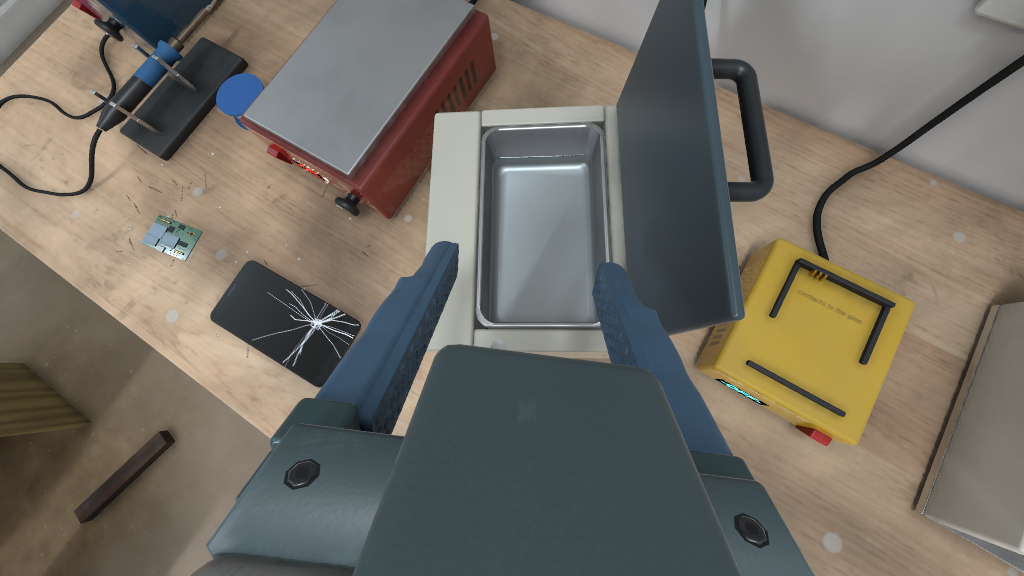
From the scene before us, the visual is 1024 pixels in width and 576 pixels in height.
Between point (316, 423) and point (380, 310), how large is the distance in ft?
0.146

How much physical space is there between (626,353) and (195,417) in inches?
60.31

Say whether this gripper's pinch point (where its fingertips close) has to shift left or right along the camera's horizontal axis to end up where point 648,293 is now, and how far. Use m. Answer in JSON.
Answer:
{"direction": "right", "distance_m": 0.066}

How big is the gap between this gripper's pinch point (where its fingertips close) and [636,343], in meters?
0.070

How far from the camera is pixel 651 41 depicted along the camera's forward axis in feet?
0.647

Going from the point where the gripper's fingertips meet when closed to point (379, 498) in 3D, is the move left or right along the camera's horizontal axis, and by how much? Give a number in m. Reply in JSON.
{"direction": "left", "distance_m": 0.026}

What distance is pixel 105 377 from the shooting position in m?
1.219

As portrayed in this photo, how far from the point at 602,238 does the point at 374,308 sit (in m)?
0.233

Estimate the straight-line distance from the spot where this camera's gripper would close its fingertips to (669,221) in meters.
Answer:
0.071

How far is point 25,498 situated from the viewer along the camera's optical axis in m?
1.149

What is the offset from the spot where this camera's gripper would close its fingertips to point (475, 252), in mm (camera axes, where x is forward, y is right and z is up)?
(83, -32, 15)

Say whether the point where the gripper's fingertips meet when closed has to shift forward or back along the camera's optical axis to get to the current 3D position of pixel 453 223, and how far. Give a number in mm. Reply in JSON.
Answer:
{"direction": "forward", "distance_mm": 88}

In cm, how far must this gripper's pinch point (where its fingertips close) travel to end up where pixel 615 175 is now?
12.9

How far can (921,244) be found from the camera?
13.20 inches

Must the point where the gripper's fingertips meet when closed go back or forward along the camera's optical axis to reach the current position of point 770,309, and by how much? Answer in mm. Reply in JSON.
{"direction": "forward", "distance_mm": 121}

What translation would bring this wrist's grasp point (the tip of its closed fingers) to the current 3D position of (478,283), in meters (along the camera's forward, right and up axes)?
(0.077, -0.029, -0.006)

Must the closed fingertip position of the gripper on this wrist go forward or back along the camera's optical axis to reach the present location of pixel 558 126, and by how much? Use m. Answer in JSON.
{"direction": "forward", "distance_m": 0.099}

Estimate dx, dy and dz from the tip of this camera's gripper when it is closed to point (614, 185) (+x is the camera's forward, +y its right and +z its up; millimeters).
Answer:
(85, 64, 62)

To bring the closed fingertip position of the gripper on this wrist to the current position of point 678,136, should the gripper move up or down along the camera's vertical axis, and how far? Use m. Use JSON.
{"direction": "up", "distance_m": 0.059}

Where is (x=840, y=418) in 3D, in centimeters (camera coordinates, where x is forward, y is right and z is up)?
(26.8, 24.1, -9.6)
